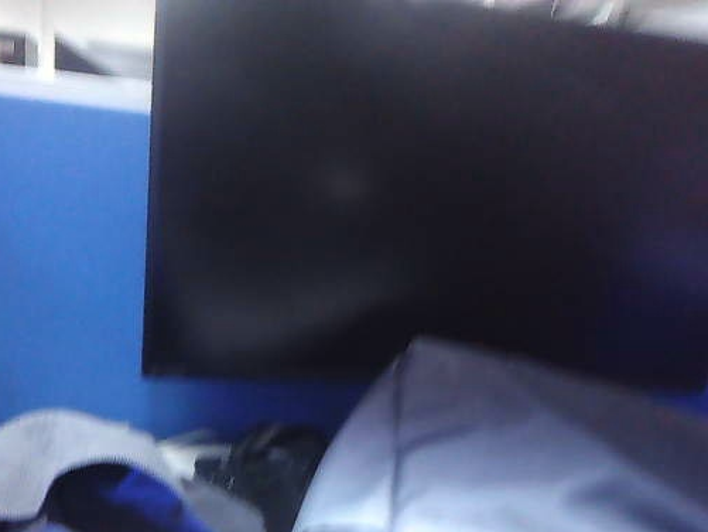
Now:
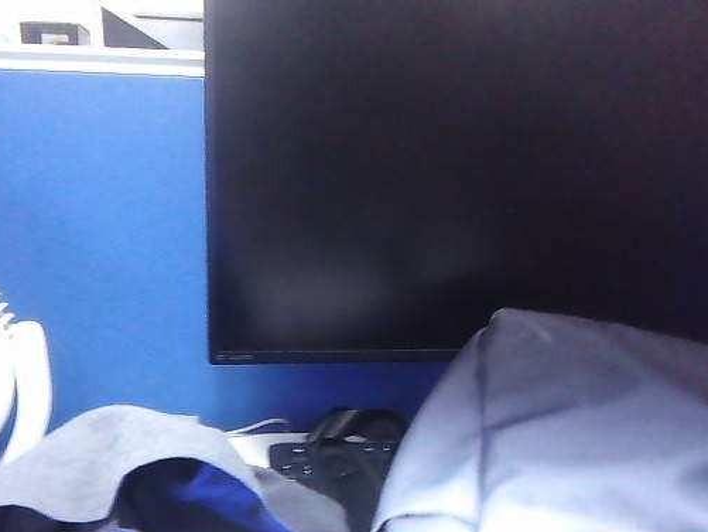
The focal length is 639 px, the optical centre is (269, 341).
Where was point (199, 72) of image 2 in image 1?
[146, 108]
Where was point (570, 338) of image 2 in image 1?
[470, 367]
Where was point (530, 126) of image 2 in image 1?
[445, 176]
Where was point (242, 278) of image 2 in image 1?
[179, 296]
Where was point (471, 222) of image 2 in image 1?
[391, 258]
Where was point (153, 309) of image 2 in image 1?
[91, 321]
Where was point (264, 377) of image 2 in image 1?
[195, 391]
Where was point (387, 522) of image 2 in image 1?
out of view
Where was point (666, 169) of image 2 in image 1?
[561, 221]
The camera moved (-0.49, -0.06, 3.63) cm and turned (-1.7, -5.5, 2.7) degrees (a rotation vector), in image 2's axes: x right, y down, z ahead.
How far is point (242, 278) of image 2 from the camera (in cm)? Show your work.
In image 1: (179, 296)
Lens distortion: small
Corrected for the turn = (179, 296) rotated by (1.7, 5.5, -2.7) degrees = (238, 280)
Shift in x = 238 − 242 = -4 px, too small to triangulate
Depth by eye ≈ 56.4 cm
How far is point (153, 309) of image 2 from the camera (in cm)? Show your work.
In image 1: (91, 321)
Lens distortion: small
Corrected for the turn = (91, 321) rotated by (1.7, 5.5, -2.7) degrees = (154, 309)
Shift in x = 154 − 153 = 1 px, too small to triangulate
Depth by eye ≈ 67.4 cm
